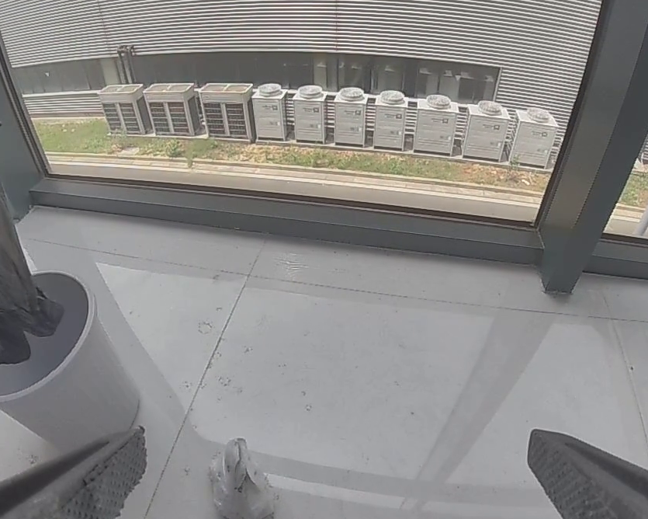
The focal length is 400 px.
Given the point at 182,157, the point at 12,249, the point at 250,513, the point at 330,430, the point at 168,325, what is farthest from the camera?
the point at 182,157

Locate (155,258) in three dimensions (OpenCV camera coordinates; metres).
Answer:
(-0.393, -0.001, 0.906)

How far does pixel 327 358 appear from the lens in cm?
70.6

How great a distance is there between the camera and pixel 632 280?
80.3cm

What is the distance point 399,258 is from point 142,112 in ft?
2.256

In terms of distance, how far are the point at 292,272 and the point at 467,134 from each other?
18.17 inches

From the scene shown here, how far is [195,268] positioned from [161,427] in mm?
368

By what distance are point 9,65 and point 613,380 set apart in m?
1.582

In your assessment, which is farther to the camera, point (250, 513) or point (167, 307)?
point (167, 307)

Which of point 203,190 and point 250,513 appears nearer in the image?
point 250,513

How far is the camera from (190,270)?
0.872 m

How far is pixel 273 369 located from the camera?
0.693 metres

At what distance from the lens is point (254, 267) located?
0.873 meters

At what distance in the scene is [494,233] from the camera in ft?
2.799

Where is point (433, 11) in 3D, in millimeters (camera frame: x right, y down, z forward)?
(187, -425, 609)

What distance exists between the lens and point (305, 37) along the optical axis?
0.689m

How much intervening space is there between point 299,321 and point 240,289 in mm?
152

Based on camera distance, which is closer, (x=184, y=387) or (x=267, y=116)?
(x=184, y=387)

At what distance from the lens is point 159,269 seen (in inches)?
34.58

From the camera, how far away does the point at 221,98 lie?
81.0cm

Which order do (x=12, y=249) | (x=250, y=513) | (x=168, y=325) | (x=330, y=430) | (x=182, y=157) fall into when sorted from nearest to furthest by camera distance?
1. (x=12, y=249)
2. (x=250, y=513)
3. (x=330, y=430)
4. (x=168, y=325)
5. (x=182, y=157)

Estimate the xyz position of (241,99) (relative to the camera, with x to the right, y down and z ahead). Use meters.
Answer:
(-0.174, -0.332, 0.801)

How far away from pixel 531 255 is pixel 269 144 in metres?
0.630
